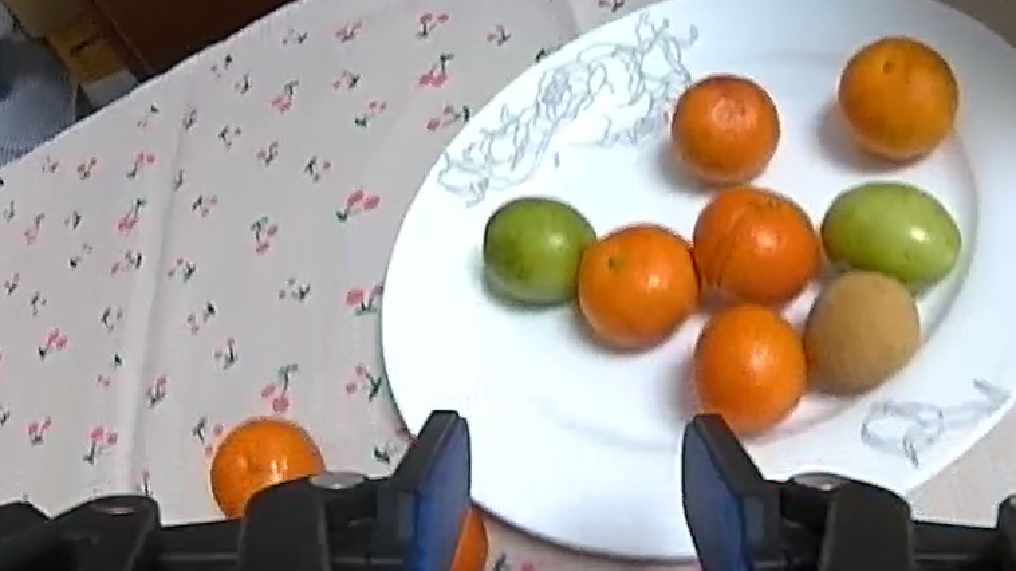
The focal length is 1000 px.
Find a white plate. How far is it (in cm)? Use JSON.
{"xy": [577, 428], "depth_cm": 25.2}
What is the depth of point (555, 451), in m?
0.245
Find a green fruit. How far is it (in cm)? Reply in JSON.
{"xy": [889, 228], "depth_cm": 23.1}
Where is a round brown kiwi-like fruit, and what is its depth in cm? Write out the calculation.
Location: (859, 331)
Edge pixels: (861, 271), (861, 392)
Span in pixels = 392 − 271 = 121 px
Physical span ≈ 2.8 cm
Depth = focal length × physical span ÷ span in pixels = 1000 × 2.8 ÷ 121 = 23.1 cm
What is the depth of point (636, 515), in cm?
22.2
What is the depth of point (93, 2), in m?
0.505
